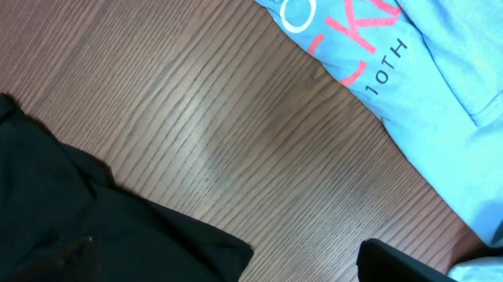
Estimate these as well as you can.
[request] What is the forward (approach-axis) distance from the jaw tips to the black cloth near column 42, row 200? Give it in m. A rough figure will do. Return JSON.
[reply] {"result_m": 0.17}
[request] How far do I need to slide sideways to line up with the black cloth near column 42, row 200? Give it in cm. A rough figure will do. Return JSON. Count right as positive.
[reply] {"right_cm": -20}
